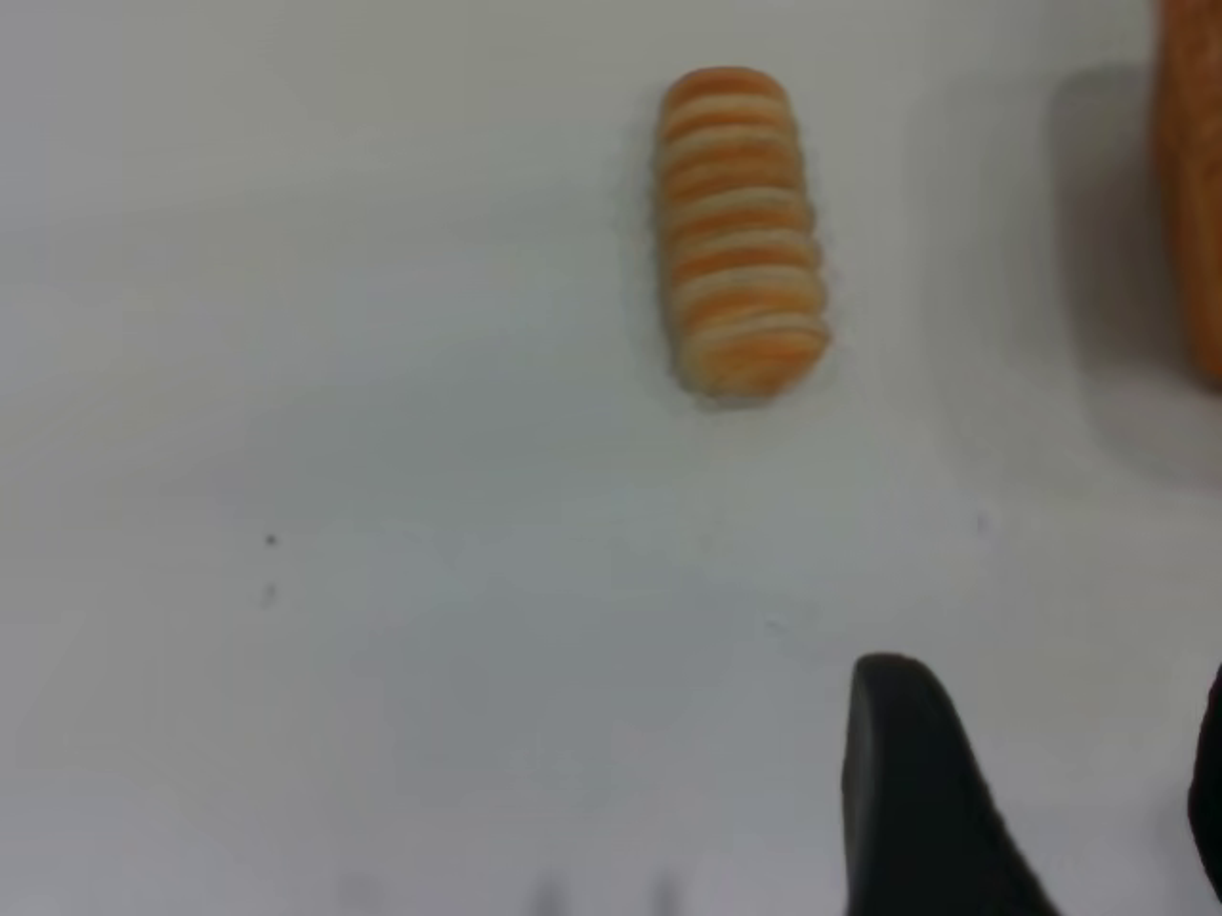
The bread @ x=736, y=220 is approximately 2.4 inches in width.
